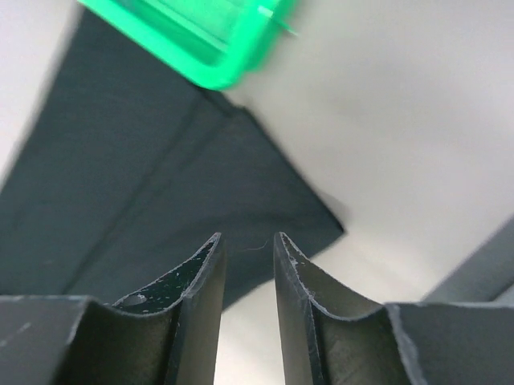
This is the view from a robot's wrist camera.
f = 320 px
remaining end effector advance to the black cloth at [138, 164]: 119 mm
gap fingertips the green crate at [213, 40]: 154 mm
the black cloth at [138, 164] left-right relation to gripper: left
